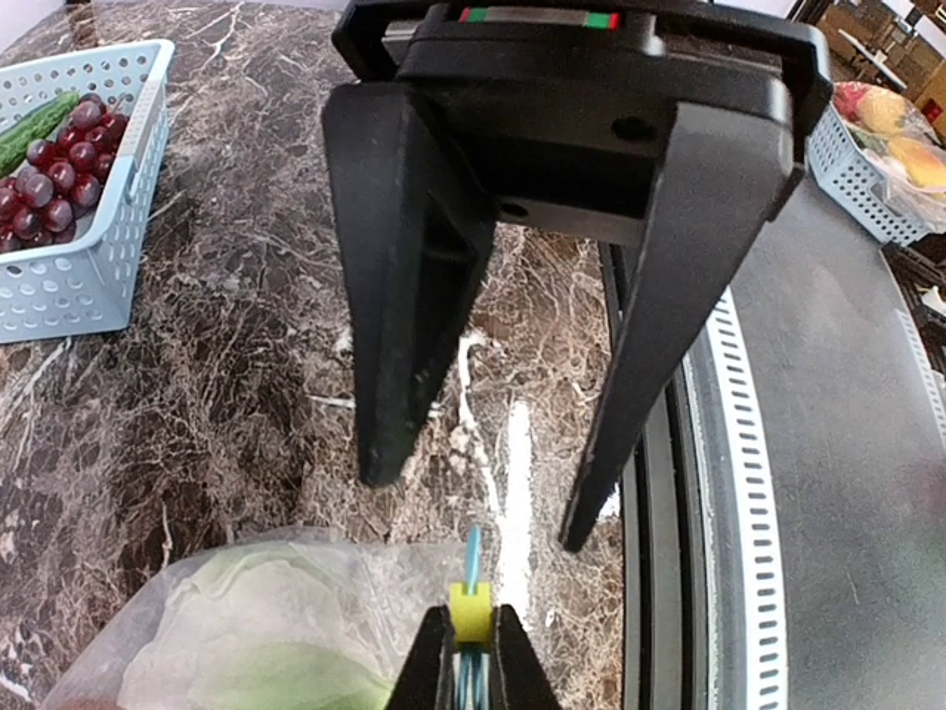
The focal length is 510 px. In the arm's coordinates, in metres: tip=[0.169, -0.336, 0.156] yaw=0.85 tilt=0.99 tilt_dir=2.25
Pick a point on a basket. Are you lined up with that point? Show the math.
Basket: at (61, 289)
Where the gripper would land if lowered vertically: (472, 626)
Gap right in the image ≈ -0.187 m
Gap up in the image ≈ 0.134 m
Image right, in the arm's axes = (cos(yaw), sin(yaw)) = (cos(0.85), sin(0.85)) = (0.660, 0.751)
Image up, in the arm's axes = (-sin(yaw), cos(yaw)) = (-0.751, 0.660)
Move = gap right * image right + gap up * image up = -0.187 * (0.660, 0.751) + 0.134 * (-0.751, 0.660) = (-0.224, -0.052) m
Goal = tip + move = (0.169, -0.336) + (-0.224, -0.052) = (-0.055, -0.388) m
Length of the move = sqrt((-0.224)^2 + (-0.052)^2) = 0.230 m
Lined up (within 0.02 m)? 0.230 >= 0.02, so no
